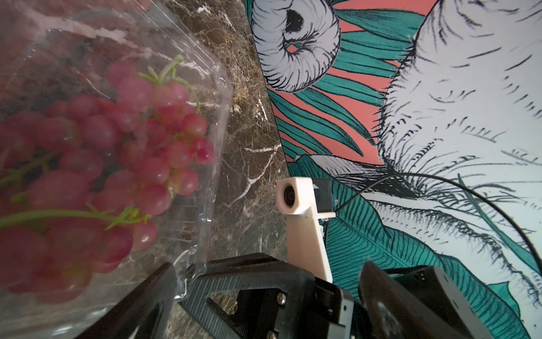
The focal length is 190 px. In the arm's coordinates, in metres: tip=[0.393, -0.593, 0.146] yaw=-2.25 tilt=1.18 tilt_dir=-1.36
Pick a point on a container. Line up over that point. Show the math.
Container: at (63, 39)
Spot straight below the gripper: (231, 268)
Error right in the picture ≈ -0.085 m
Error up in the picture ≈ 0.138 m
Picture right, in the arm's axes = (cos(yaw), sin(yaw)) = (cos(-2.25), sin(-2.25)) = (-0.628, -0.778)
Picture up, in the arm's axes = (-sin(yaw), cos(yaw)) = (0.778, -0.628)
Move = error right * picture right + error up * picture up = -0.085 * (-0.628, -0.778) + 0.138 * (0.778, -0.628) = (0.161, -0.021) m
Goal = tip + move = (0.393, -0.593) + (0.161, -0.021) = (0.554, -0.614) m
Length of the move = sqrt(0.161^2 + (-0.021)^2) = 0.162 m
Lined up already (within 0.02 m)? 0.162 >= 0.02, so no
